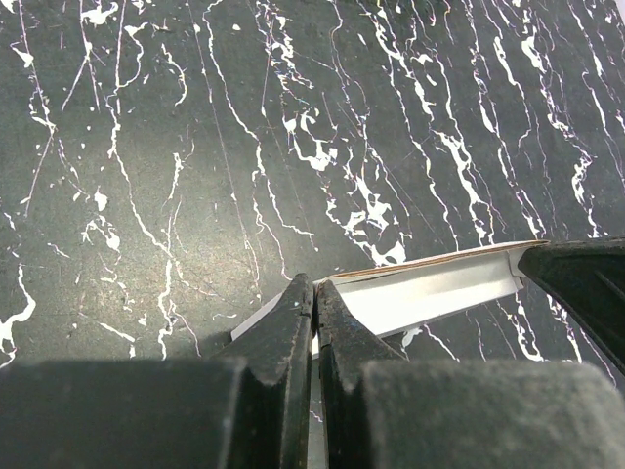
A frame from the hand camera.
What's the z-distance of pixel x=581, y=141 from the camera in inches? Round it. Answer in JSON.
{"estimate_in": 17}
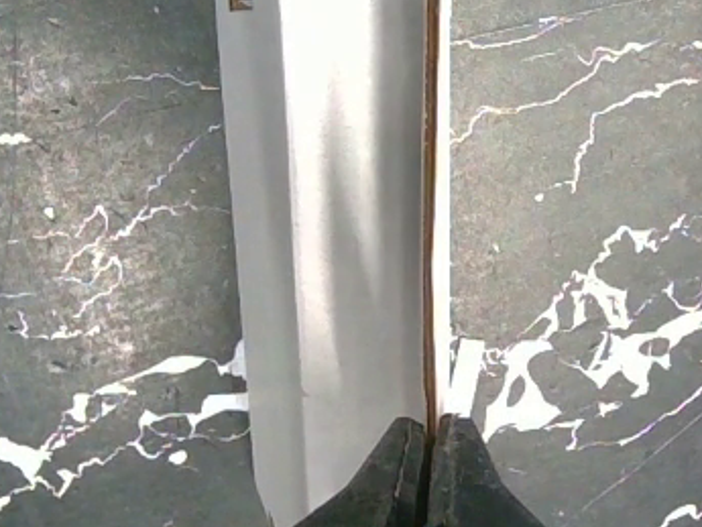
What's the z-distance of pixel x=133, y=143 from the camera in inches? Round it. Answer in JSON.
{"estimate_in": 9}
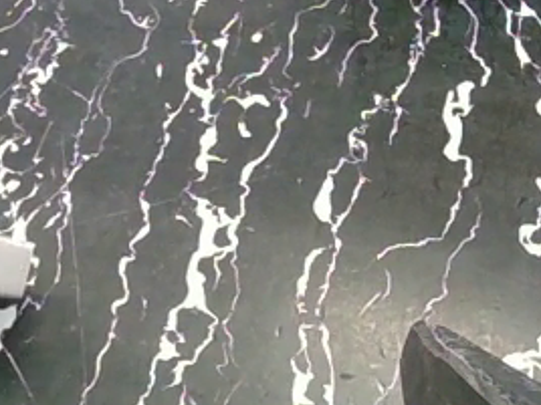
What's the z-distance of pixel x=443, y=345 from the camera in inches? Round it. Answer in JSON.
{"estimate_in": 5}
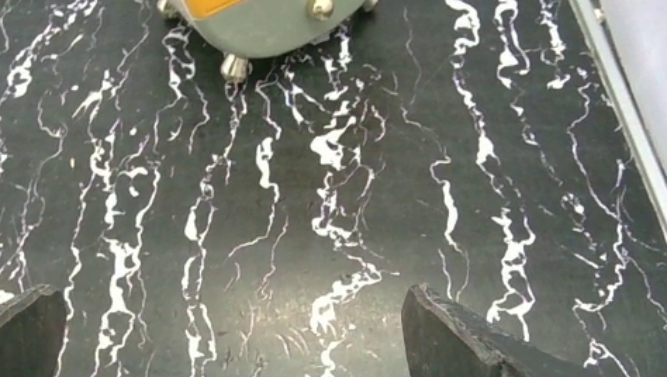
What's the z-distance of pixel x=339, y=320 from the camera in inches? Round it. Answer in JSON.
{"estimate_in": 16}
